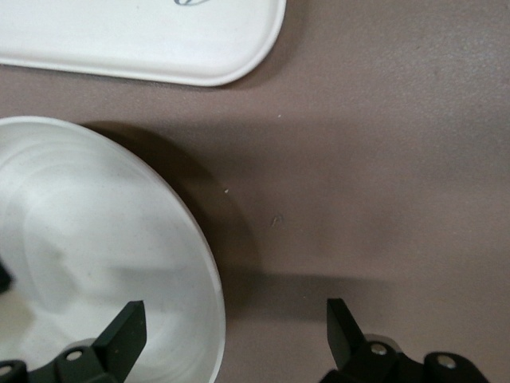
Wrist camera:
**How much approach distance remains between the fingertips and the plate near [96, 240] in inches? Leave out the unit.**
1.2

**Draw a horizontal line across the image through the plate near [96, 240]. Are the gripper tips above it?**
no

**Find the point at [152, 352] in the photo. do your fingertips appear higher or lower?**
higher

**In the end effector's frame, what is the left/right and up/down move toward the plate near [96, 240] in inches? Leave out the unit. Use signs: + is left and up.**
3.5, 1.1

